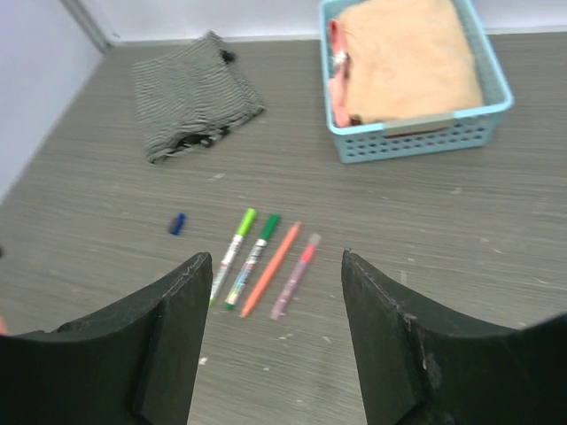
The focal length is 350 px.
With respect to the fingers, the orange pen @ (286, 243) is located on the right.
With respect to the fingers, the green cap @ (251, 214) is located on the left.
In the gripper's forward direction, the gap from the tips to the pink pen @ (278, 309) measures 3.9 inches.
The approach-axis offset between the TCP and the green cap @ (251, 214) is 9.1 inches.
The remaining forward travel before the fingers are even with the orange pen @ (286, 243) is 7.1 inches.
